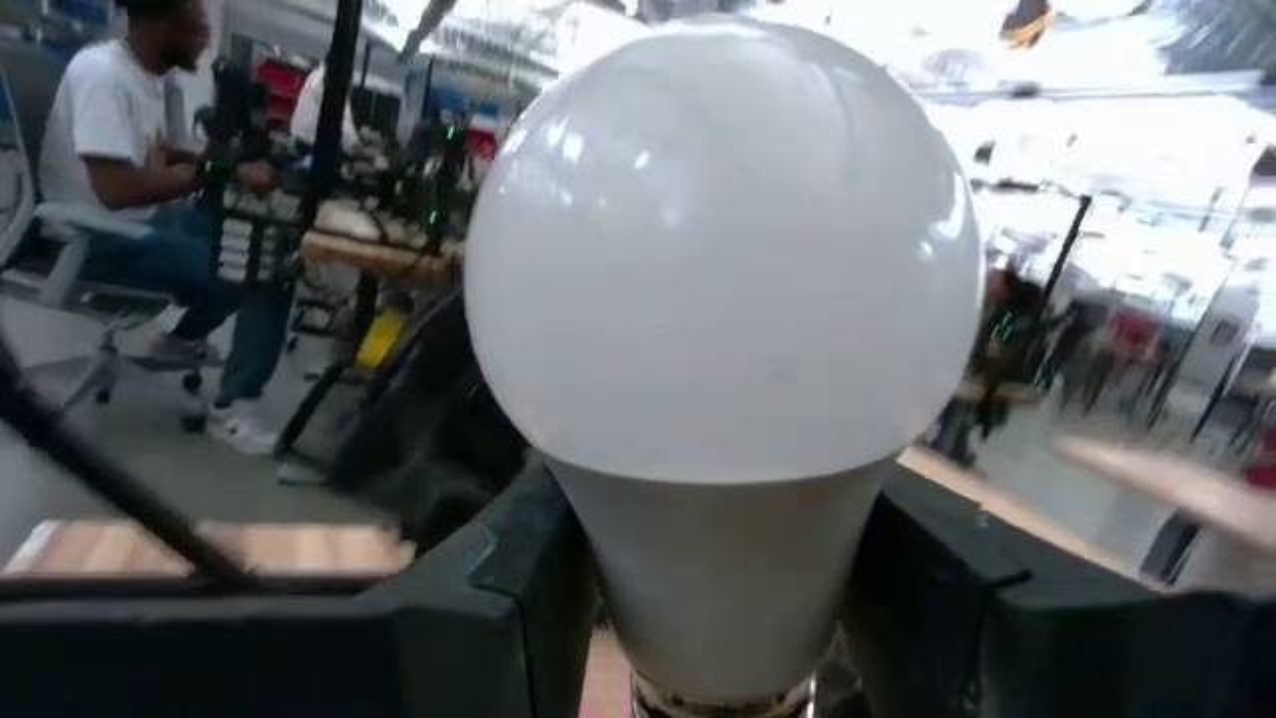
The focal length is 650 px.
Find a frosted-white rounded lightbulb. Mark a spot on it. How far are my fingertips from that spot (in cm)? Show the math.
Where the fingertips would meet: pixel (700, 469), depth ≈ 10.9 cm
Frosted-white rounded lightbulb: pixel (724, 258), depth ≈ 5.7 cm
Ahead = object depth − fingertip depth = 5.7 − 10.9 = -5.2 cm
Right of the fingertips ≈ -0.3 cm
Down from the fingertips ≈ -2.7 cm
Straight-line distance = √(ahead² + right² + down²) = √((-5.2)² + (-0.3)² + (-2.7)²) = 5.9 cm
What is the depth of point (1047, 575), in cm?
6.1
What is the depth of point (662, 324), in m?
0.058
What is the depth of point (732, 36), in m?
0.062
